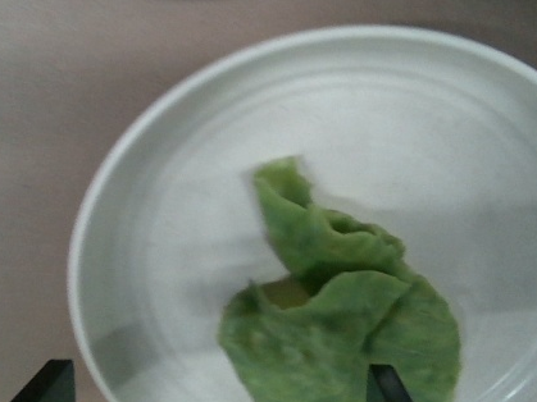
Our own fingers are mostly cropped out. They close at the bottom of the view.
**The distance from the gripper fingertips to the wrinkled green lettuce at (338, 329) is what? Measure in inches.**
1.9

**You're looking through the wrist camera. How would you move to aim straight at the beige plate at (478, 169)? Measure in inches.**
right: 3.5, then up: 2.8

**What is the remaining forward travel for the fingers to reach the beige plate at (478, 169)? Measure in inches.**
0.5

